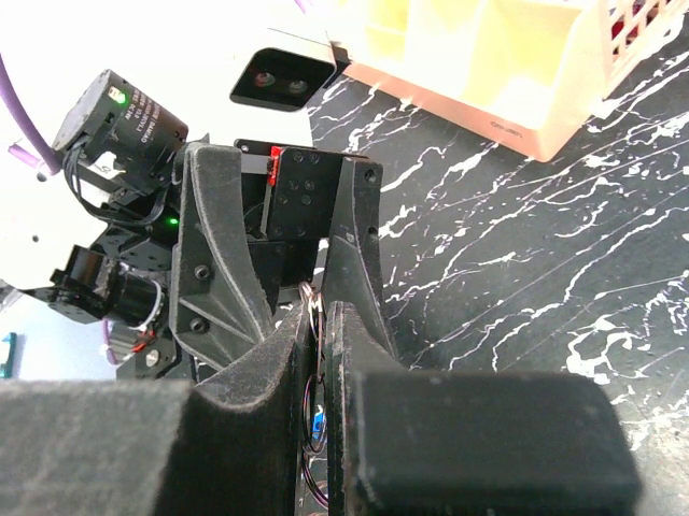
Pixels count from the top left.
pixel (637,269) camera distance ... 10.5 in
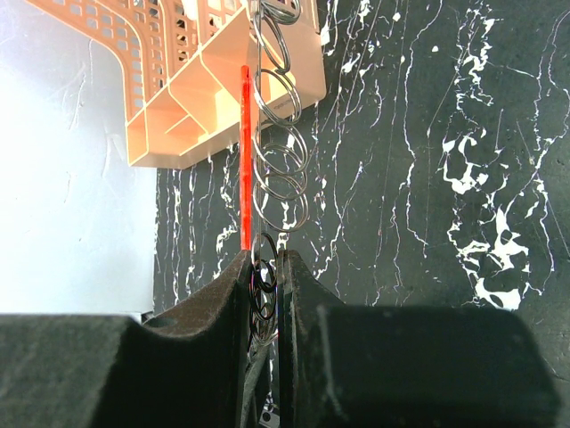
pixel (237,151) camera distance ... 18.1 in
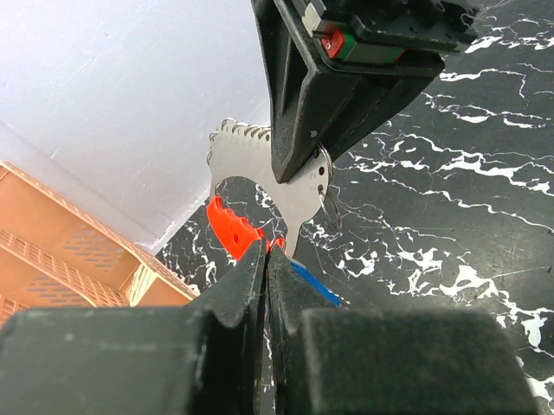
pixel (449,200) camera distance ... 11.6 in
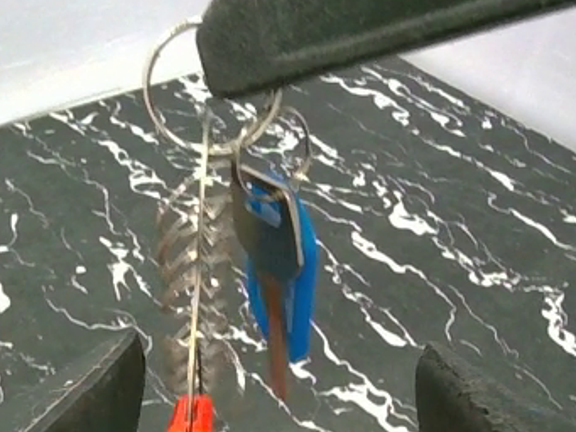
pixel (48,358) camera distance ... 15.0 in
